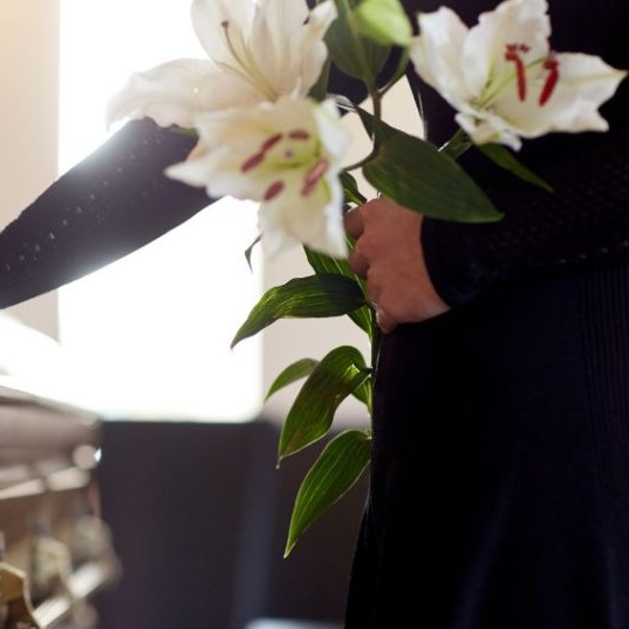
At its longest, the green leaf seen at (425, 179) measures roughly 13 cm.
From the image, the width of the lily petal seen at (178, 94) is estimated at 5 cm.
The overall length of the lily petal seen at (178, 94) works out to 11 cm.
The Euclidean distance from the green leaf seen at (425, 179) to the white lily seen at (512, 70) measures 10 cm.
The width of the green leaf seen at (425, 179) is 5 cm.
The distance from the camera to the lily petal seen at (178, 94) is 161 cm.
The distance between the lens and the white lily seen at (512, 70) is 151 cm.
